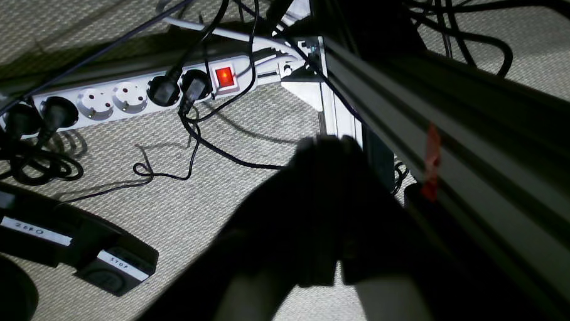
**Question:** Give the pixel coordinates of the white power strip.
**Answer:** (122, 97)

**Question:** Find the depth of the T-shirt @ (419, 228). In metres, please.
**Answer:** not found

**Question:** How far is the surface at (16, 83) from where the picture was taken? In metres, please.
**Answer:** 0.505 m

